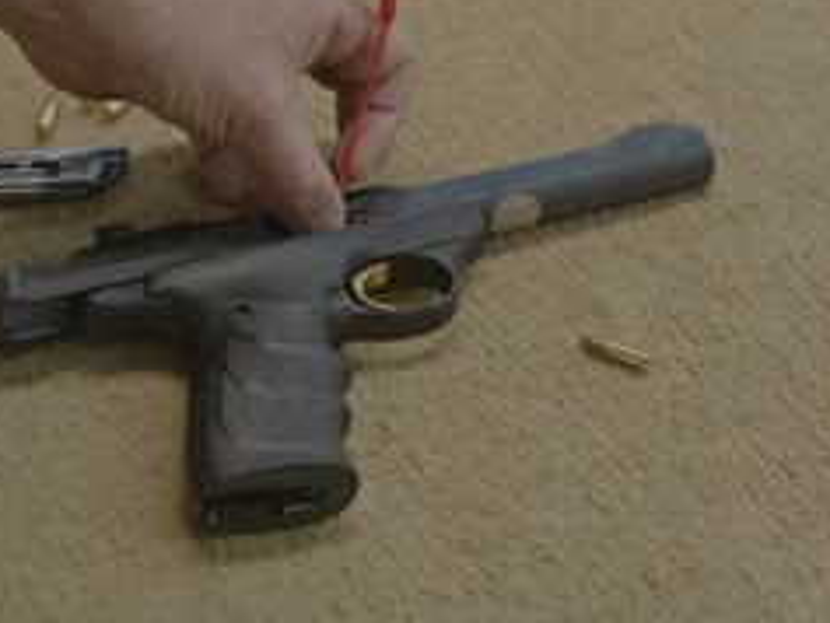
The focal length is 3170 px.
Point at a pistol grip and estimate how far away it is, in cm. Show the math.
Pixel: (267, 418)
Edges: (257, 302), (274, 526)
Size in the image = √((274 - 257)² + (526 - 302)²) = 225 px
Physical size ≈ 7.0 cm
Depth = focal length × physical size / size in the image = 3170 × 7.0 / 225 = 98.6 cm
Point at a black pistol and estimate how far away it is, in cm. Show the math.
Pixel: (313, 309)
Edges: (5, 351), (712, 155)
Size in the image = √((712 - 5)² + (351 - 155)²) = 734 px
Physical size ≈ 23.7 cm
Depth = focal length × physical size / size in the image = 3170 × 23.7 / 734 = 102.4 cm
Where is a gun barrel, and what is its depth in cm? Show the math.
Pixel: (579, 180)
Edges: (400, 211), (712, 152)
Size in the image = √((712 - 400)² + (211 - 152)²) = 318 px
Physical size ≈ 10.9 cm
Depth = focal length × physical size / size in the image = 3170 × 10.9 / 318 = 108.7 cm
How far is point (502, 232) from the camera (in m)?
1.089
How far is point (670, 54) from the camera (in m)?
1.189
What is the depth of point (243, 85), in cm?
102.7
